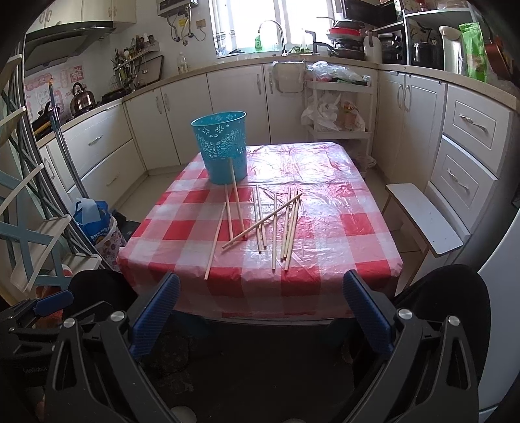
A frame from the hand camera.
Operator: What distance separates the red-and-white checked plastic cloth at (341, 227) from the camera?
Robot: about 32.5 cm
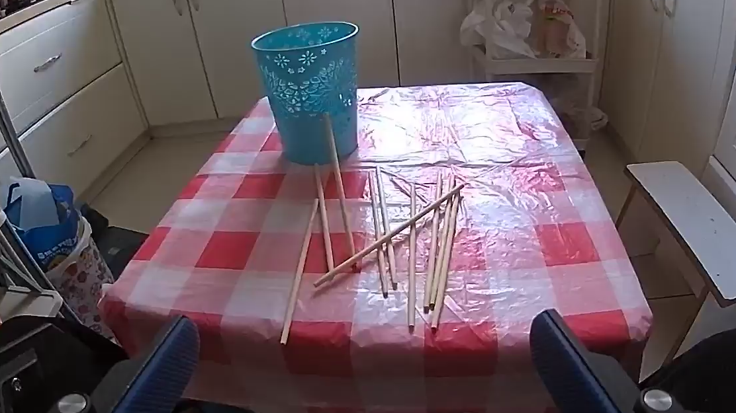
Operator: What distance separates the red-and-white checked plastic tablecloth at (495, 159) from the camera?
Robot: about 47.9 cm
